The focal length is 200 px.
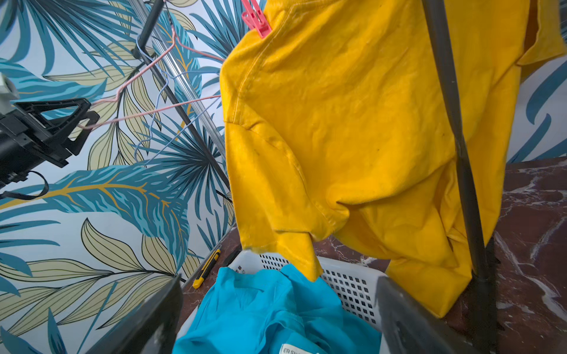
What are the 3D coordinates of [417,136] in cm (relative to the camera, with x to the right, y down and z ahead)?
(14.6, -3.7, 20.9)

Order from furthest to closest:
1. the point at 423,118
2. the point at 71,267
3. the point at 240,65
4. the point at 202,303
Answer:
1. the point at 71,267
2. the point at 202,303
3. the point at 423,118
4. the point at 240,65

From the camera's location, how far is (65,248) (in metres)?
0.541

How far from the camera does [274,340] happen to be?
25.1cm

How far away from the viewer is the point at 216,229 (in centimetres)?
89.1

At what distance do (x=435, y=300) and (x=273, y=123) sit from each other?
1.128 feet

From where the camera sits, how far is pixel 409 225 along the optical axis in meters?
0.253

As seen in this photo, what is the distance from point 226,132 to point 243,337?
0.265 m

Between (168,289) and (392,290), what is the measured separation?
96 millimetres

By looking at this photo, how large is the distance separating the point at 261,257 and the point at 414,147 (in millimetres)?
384

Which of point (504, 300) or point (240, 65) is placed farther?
point (504, 300)

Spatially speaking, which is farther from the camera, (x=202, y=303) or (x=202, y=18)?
(x=202, y=18)

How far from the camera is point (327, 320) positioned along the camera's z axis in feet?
0.944

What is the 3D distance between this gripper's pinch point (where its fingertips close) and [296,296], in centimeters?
28.9

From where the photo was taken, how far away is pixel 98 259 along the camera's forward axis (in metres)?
0.587

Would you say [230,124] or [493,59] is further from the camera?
[493,59]

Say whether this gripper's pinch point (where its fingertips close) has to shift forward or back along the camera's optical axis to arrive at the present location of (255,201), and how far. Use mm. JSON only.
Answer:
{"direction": "forward", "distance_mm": 95}

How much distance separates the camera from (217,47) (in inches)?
28.07

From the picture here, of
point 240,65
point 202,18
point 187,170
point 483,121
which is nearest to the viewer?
point 240,65

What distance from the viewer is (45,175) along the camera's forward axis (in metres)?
0.528

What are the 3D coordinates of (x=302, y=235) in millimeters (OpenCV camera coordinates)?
(23, 54, 187)

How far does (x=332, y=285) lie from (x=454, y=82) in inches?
12.73

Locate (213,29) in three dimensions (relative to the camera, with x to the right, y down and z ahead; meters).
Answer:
(-0.226, -0.465, 0.685)

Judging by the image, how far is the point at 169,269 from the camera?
727 millimetres

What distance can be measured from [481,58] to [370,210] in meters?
0.188

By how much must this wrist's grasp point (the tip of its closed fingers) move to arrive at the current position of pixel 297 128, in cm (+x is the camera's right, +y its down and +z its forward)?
(1.8, -9.3, 10.2)

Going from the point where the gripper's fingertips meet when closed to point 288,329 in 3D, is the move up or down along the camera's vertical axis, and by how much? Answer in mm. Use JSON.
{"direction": "down", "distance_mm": 129}
